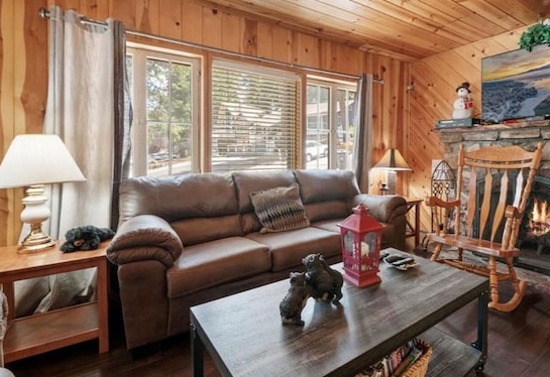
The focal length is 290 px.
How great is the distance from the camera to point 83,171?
214 cm

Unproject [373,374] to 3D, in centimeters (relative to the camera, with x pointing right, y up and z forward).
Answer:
(35, -66, 105)

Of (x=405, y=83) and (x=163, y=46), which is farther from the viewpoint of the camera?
(x=405, y=83)

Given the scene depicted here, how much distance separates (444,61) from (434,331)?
3291 mm

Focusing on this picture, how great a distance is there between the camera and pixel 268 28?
9.47ft

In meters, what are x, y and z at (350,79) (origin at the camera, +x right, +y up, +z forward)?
(0.92, 1.32, 3.46)

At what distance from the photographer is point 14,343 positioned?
1.53 metres

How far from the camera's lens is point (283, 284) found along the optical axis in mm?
1382

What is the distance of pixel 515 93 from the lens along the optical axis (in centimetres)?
288

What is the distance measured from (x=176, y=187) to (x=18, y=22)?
1464 millimetres

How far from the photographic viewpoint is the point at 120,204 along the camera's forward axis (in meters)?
2.13

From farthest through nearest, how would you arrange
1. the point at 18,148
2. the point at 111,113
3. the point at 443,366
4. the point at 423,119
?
the point at 423,119 > the point at 111,113 > the point at 18,148 > the point at 443,366

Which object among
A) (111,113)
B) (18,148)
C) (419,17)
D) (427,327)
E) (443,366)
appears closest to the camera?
(427,327)

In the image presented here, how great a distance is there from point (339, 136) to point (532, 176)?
197 centimetres

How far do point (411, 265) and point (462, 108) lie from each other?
251cm

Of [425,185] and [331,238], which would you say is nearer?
[331,238]

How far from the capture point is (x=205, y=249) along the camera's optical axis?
6.39 ft

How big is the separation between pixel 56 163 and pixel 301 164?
7.09ft

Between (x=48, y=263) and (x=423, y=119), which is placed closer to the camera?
(x=48, y=263)

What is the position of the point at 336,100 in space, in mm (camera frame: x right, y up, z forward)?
(754, 1078, 3512)

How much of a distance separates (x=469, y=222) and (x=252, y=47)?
247 centimetres

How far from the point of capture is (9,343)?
1.53 m

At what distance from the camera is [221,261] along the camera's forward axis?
1.76m
